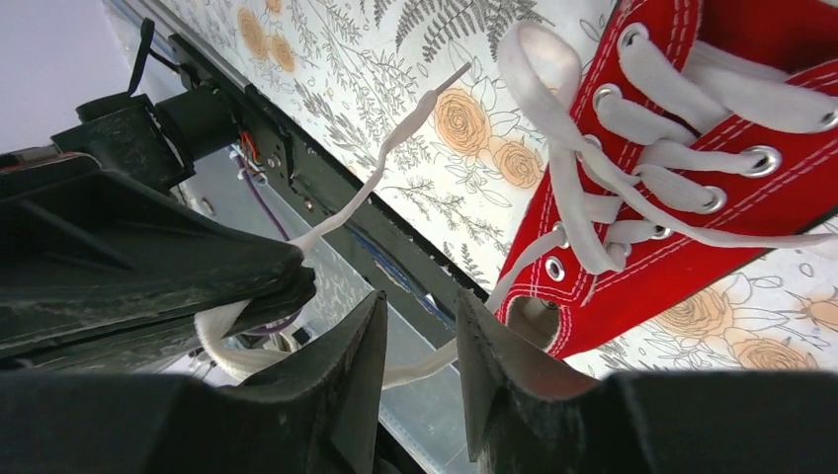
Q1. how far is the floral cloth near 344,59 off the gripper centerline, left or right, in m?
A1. 0.051 metres to the left

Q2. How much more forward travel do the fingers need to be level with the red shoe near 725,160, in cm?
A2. approximately 0.8 centimetres

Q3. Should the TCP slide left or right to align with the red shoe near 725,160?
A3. right

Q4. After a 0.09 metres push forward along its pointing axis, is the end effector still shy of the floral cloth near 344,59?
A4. yes

